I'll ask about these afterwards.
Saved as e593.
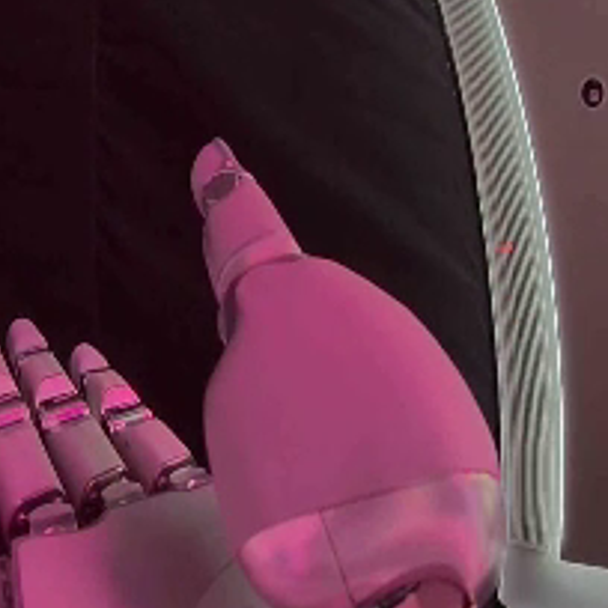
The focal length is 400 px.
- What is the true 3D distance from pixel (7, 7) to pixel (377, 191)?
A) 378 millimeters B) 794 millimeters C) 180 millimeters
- B
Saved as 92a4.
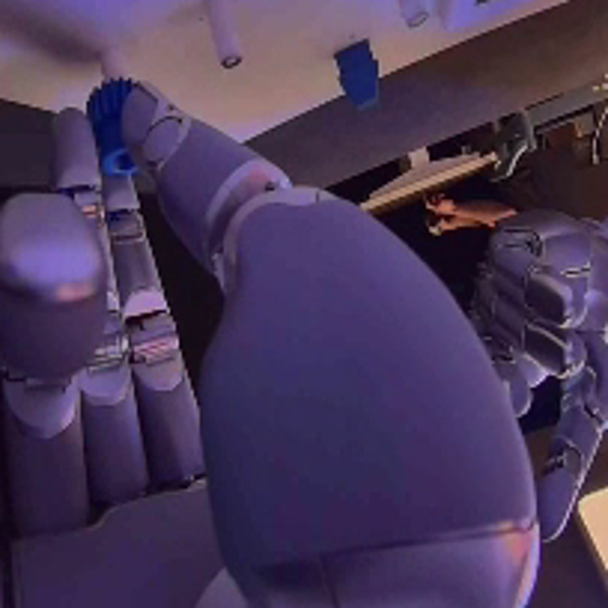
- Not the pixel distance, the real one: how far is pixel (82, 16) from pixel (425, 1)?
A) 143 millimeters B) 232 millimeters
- A
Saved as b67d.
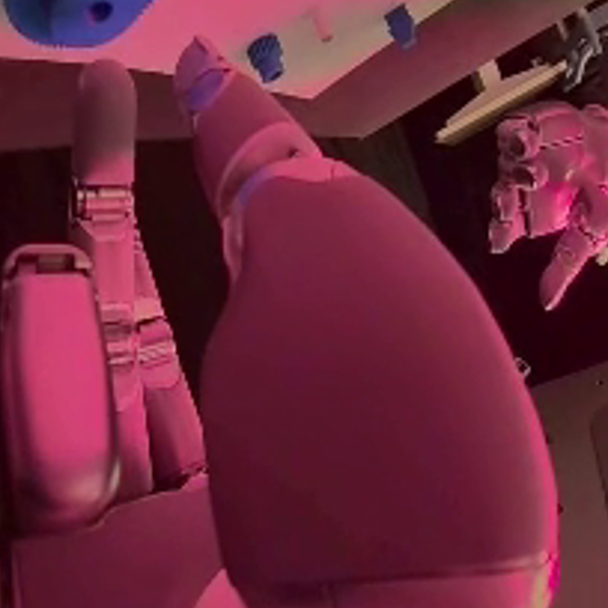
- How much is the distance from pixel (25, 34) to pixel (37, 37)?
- 5 millimeters
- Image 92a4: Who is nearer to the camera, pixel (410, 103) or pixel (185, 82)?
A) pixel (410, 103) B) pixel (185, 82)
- B
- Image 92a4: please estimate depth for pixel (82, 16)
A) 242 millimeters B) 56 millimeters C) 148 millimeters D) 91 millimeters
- D
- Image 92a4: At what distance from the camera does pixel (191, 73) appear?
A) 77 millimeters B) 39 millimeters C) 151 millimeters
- C
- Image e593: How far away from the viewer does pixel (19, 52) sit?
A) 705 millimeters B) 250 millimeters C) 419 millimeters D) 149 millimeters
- C
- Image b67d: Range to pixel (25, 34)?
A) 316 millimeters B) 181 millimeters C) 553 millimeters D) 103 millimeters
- D
